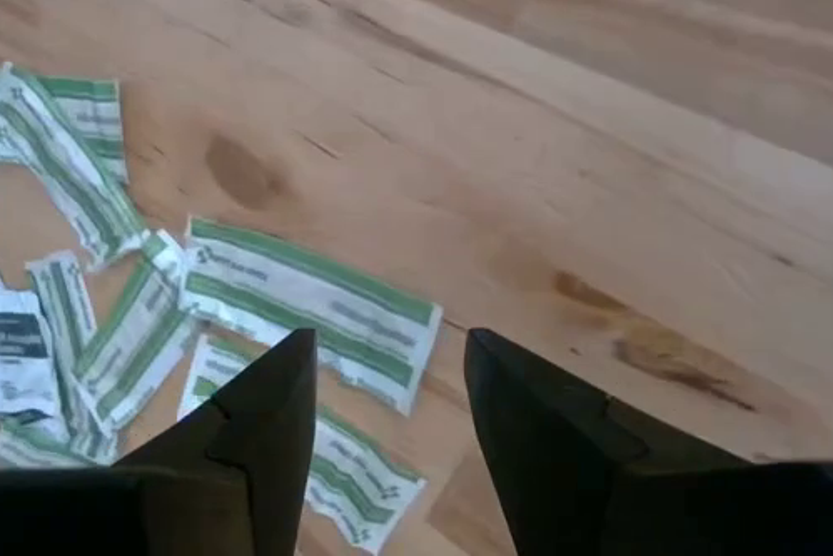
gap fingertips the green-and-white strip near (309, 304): 6.2 cm
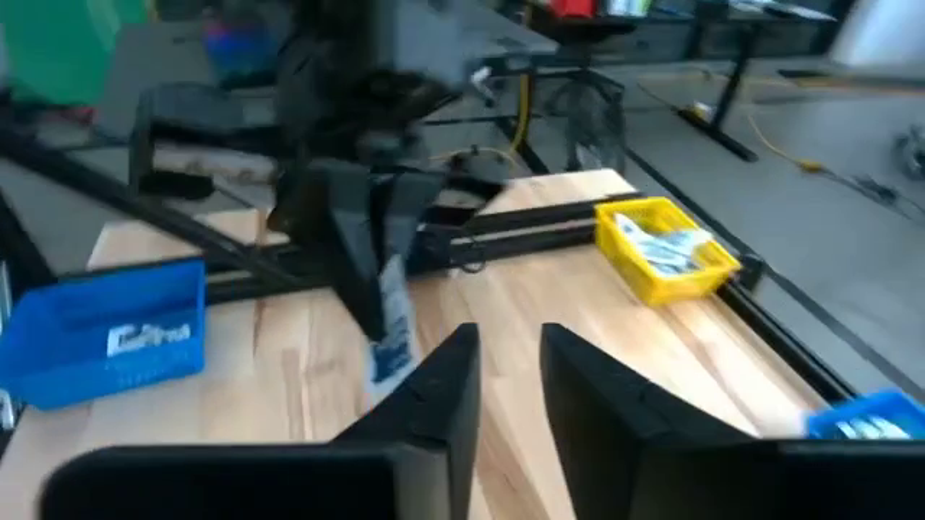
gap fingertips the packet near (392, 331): 10.0 cm
